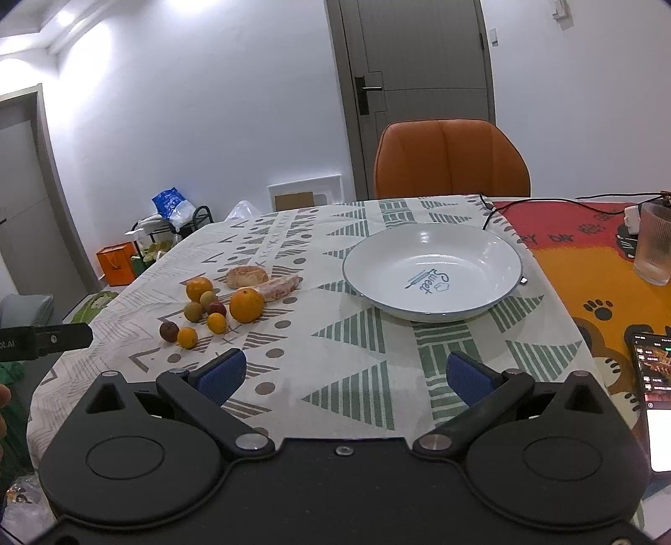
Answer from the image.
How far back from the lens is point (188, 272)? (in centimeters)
Approximately 48.7 centimeters.
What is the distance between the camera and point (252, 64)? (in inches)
About 58.1 inches from the camera.
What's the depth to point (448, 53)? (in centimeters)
It's about 135.7 centimeters away.
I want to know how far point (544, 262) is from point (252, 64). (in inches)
Just about 72.6 inches.
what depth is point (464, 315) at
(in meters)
The camera is 0.264 meters from point (464, 315).
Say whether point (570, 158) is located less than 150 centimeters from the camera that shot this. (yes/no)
yes
